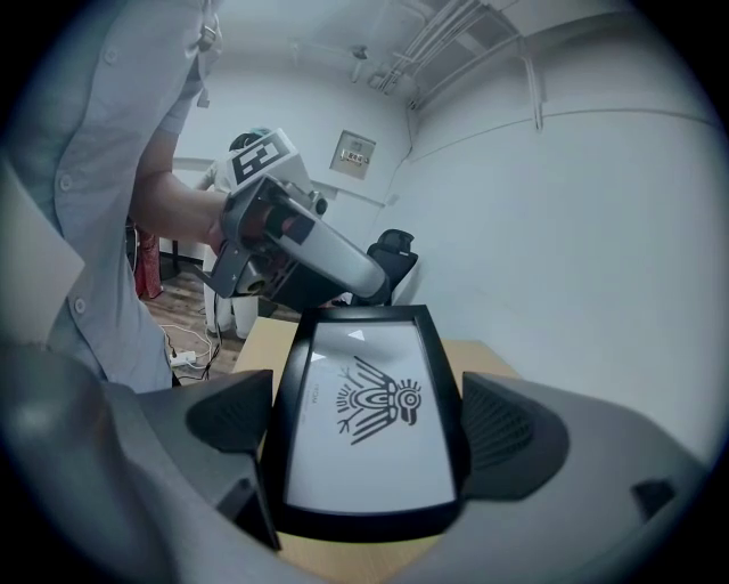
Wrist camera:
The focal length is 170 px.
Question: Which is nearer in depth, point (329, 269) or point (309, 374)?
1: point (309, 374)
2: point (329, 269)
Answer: 1

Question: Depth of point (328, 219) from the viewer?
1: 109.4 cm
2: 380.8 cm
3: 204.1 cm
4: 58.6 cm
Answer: 3

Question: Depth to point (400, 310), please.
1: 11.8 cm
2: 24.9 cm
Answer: 1

